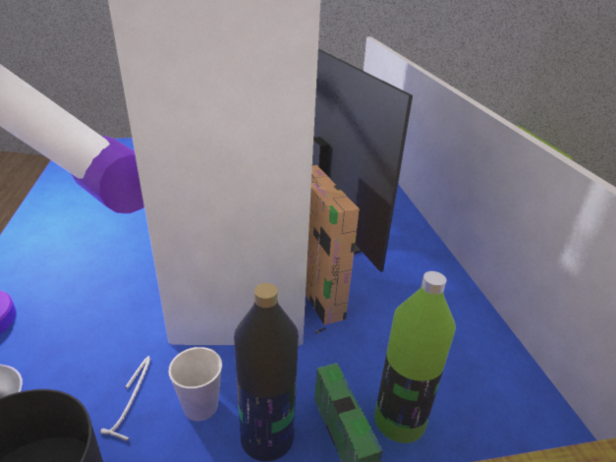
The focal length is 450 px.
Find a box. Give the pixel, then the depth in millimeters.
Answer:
(329, 248), 861 millimeters

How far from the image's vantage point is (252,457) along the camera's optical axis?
713 mm

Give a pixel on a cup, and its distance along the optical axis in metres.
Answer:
(196, 374), 0.788 metres

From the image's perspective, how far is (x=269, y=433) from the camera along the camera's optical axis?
26.41 inches

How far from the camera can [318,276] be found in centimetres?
94.3

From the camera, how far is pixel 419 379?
0.661 meters

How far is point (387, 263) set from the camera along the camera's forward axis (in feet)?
3.811

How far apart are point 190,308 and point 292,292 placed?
0.196 metres

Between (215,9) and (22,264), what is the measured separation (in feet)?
2.798

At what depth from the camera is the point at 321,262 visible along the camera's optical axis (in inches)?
35.96

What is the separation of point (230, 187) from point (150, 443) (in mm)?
430

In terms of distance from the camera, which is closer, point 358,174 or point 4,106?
point 4,106

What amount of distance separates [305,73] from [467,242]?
694 mm

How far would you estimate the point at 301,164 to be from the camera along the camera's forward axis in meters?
0.699

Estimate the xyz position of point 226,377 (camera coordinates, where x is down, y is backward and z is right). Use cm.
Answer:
(27.3, -84.0, -15.1)

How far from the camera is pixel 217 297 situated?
839 mm

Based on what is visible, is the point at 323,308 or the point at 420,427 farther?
the point at 323,308

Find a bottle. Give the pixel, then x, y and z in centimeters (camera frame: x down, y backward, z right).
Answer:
(266, 376), at (19.4, -60.2, -5.5)

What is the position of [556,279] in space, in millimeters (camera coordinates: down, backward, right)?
(90, -835, 457)
